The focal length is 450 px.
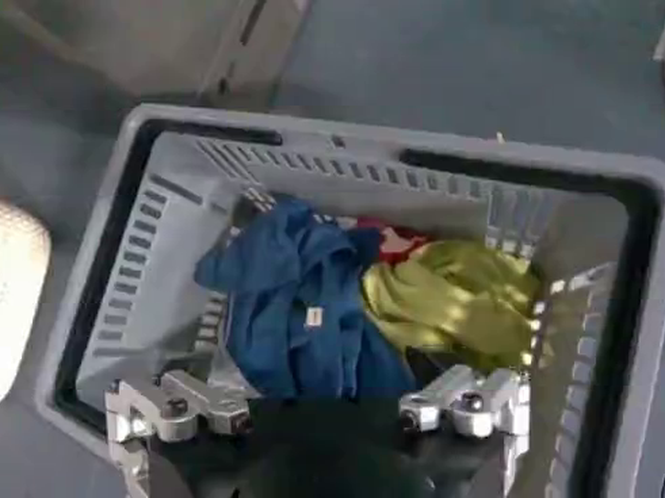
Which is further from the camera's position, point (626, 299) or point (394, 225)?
point (394, 225)

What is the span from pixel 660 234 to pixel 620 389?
0.278 ft

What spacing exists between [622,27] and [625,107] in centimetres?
8.5

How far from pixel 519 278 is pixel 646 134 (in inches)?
7.31

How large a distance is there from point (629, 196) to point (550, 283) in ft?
0.440

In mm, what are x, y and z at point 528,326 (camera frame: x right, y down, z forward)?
(160, 64, 379)

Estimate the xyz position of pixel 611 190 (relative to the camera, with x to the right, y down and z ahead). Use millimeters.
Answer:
(159, -34, 270)

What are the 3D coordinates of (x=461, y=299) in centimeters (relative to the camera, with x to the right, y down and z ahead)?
(10.6, 4.2, 38.1)

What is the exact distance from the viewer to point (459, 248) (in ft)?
1.332

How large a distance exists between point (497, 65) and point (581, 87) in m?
0.084

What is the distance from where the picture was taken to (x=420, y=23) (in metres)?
0.537

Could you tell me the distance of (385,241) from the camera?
44.0 cm

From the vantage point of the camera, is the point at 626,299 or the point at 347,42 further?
the point at 347,42

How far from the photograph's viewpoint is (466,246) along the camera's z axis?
1.328ft

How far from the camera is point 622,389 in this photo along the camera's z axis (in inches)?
9.80

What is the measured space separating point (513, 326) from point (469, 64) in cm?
29.5

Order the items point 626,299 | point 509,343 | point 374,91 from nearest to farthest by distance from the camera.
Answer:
point 626,299, point 509,343, point 374,91

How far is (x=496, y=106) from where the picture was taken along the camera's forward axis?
19.06 inches

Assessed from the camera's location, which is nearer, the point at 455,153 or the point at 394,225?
the point at 455,153

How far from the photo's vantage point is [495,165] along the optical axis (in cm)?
29.3

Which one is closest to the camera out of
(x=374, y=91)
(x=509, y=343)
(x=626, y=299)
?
(x=626, y=299)

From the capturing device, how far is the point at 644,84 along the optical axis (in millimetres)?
445

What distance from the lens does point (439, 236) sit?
0.432 metres
